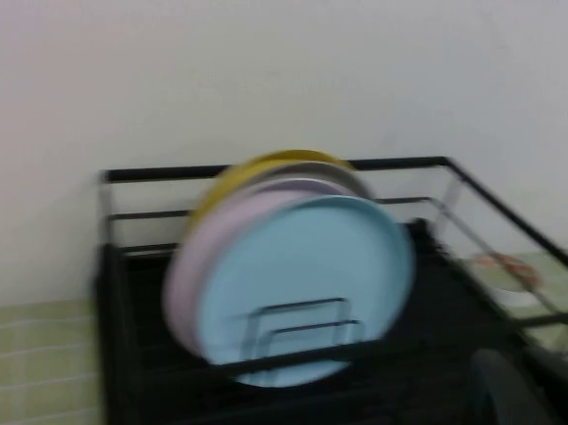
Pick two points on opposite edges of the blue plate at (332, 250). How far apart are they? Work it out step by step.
Physical size ≈ 19.4 cm
Edges: (202, 291), (412, 257)
Size in pixels = √((412 − 202)² + (291 − 257)²) = 213 px
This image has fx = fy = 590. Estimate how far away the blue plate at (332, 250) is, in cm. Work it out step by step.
Distance from the camera = focal length × physical size ÷ size in pixels = 590 × 19.4 ÷ 213 = 53.7 cm
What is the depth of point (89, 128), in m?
0.563
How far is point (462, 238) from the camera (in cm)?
81.9
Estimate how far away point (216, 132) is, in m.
0.604
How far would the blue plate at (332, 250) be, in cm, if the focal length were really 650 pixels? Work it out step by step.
Distance from the camera = focal length × physical size ÷ size in pixels = 650 × 19.4 ÷ 213 = 59.2 cm
